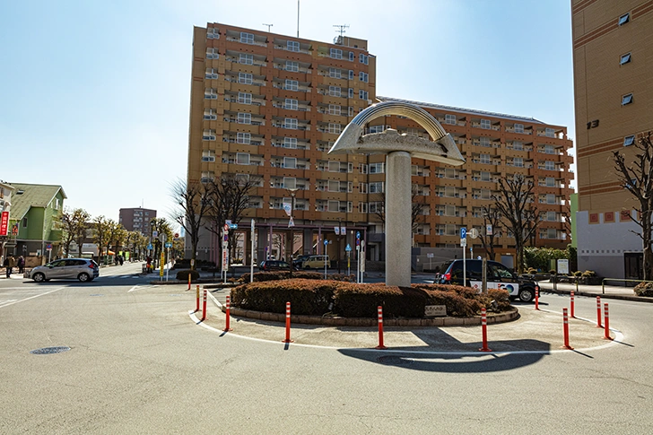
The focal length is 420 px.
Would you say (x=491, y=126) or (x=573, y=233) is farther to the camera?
(x=491, y=126)

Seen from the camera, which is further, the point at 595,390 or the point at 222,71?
the point at 222,71

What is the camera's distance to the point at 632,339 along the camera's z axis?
33.4ft

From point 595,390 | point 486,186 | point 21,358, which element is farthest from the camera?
point 486,186

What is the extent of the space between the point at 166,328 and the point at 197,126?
4782 cm

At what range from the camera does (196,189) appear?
49219 millimetres

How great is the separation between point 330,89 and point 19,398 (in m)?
57.4

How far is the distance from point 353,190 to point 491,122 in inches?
1072

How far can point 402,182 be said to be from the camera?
572 inches

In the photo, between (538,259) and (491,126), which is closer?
(538,259)

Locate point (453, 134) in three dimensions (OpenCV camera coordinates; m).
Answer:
(19.45, -12.65, 64.19)

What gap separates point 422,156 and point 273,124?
141ft

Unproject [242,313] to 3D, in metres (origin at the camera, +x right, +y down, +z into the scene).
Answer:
(-2.60, 2.97, 12.98)

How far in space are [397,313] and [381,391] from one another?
5951 mm

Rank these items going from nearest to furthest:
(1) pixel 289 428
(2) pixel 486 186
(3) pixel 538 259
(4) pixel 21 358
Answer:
(1) pixel 289 428
(4) pixel 21 358
(3) pixel 538 259
(2) pixel 486 186

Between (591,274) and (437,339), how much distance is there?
31.3 meters

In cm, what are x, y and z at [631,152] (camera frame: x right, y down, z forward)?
(2550, -539, 3497)

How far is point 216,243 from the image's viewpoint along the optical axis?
165 feet

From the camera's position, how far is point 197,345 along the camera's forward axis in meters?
8.81

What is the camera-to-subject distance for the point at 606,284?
114 ft

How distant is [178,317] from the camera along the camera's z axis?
13180 mm

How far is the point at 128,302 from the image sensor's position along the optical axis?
1706cm

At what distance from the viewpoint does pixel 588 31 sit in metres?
39.7
